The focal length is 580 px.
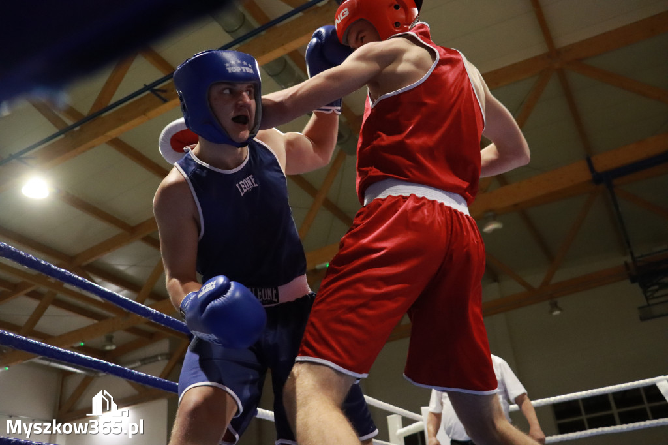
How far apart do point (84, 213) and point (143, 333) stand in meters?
4.81

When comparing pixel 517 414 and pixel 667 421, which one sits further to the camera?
pixel 517 414

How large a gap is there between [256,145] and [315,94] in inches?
15.5

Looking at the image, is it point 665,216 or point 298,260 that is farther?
point 665,216

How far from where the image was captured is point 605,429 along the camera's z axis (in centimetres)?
289

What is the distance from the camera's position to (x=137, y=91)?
16.5 feet

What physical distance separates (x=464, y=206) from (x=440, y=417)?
2.59m

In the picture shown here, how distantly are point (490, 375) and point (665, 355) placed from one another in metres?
9.03

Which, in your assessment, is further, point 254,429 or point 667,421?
point 254,429

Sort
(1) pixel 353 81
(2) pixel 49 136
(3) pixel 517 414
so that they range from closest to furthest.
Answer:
1. (1) pixel 353 81
2. (2) pixel 49 136
3. (3) pixel 517 414

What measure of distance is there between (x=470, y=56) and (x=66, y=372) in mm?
10768

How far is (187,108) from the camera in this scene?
4.55ft

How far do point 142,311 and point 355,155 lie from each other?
5454 mm

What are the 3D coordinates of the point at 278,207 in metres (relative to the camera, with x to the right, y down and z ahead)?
(-0.15, -0.04, 1.62)

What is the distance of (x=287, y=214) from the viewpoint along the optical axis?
1652 millimetres

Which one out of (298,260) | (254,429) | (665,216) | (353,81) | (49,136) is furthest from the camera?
(254,429)

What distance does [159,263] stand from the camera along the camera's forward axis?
825cm

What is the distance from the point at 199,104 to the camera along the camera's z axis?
1367 mm

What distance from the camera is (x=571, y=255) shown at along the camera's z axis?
10375 mm

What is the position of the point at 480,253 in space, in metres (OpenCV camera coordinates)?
(0.36, 0.08, 1.43)

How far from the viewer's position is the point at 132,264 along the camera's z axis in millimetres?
9547

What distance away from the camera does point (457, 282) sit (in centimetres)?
138

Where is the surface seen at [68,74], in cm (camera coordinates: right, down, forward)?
(-25, -14, 54)
